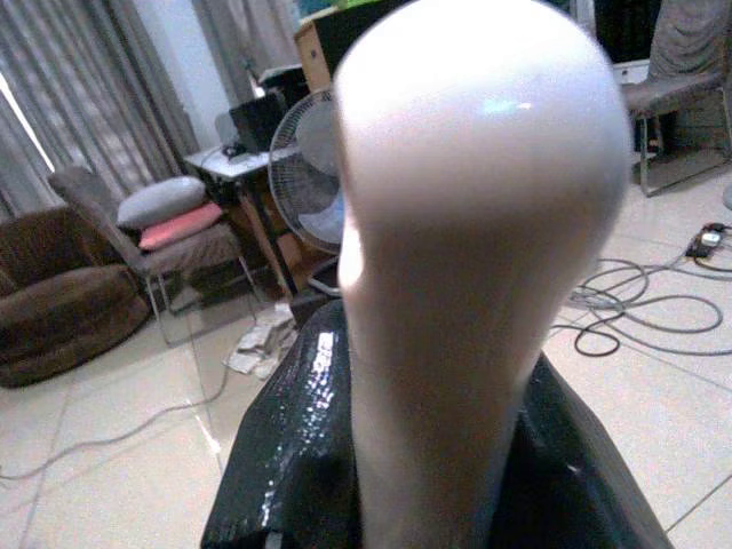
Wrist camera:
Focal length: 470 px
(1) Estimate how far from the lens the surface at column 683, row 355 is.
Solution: About 1.07 meters
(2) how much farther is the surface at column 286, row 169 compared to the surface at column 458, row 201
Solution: About 1.07 meters
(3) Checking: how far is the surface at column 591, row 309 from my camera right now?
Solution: About 1.30 meters
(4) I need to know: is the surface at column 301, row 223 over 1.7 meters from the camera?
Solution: Nope
